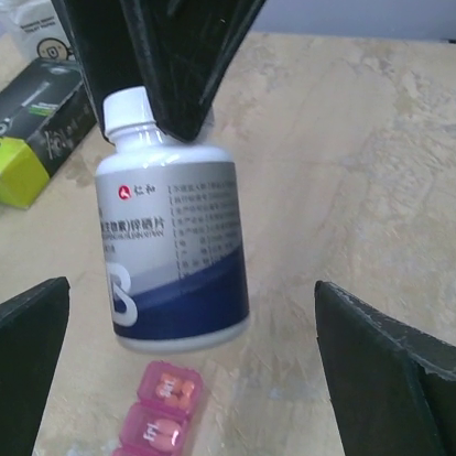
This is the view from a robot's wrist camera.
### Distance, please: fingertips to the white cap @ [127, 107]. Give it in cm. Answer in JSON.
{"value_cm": 6.7}

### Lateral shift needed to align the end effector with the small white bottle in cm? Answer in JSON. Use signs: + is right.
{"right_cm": -0.6}

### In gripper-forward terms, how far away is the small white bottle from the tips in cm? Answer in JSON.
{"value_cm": 1.6}

